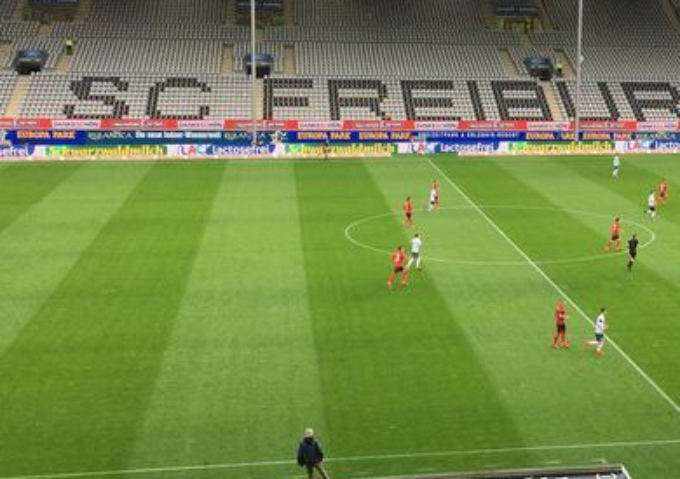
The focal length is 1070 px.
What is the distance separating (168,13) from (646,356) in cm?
5220

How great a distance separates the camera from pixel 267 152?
54474 mm

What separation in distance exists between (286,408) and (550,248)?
584 inches

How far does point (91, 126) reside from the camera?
57674mm

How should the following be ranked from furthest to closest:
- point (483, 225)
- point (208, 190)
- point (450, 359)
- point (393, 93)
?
point (393, 93) > point (208, 190) > point (483, 225) > point (450, 359)

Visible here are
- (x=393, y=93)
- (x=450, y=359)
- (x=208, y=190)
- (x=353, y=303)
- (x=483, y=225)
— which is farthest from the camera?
(x=393, y=93)

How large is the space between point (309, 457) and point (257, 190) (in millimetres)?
27506

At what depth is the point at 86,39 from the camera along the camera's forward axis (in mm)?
65944

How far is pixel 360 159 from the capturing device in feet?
175

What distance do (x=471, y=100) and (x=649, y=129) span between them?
10.5 metres

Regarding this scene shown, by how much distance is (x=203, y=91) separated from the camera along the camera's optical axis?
2439 inches

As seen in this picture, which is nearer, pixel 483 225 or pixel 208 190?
pixel 483 225

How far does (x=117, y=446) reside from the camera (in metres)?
18.5

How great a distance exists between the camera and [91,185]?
148 ft

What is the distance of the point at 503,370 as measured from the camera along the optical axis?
21.8 metres

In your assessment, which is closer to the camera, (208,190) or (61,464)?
(61,464)

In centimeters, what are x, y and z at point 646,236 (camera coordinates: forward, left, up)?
(3402, -998, 10)

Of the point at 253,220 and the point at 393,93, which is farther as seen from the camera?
the point at 393,93

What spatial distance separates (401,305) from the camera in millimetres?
26400

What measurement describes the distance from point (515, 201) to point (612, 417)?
72.7ft

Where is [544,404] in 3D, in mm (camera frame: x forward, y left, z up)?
(19931, -3859, -3129)

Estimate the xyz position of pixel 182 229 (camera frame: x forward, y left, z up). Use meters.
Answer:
(35.84, 5.11, 0.36)

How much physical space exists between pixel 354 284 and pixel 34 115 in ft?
117
